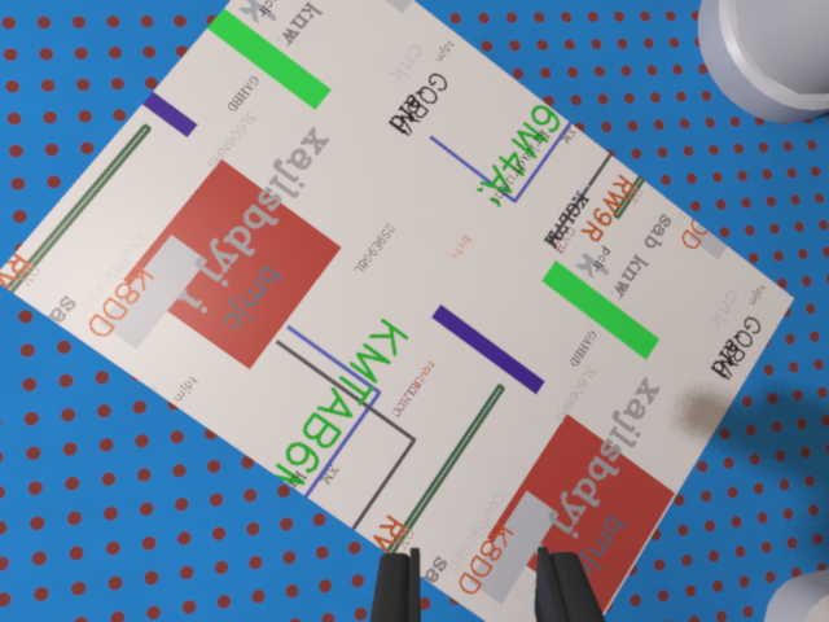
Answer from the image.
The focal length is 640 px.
the sheet of paper at (407,293) distance along gripper axis:
17.3 cm
the sheet of paper at (407,293) L-R distance from jaws:
1.7 cm to the left
the sheet of paper at (407,293) up/down offset (gripper frame):
0.3 cm up
TCP to the point at (582,150) along tool axis:
21.5 cm
Wrist image vertical direction from the tool axis for the point at (130,122):
up
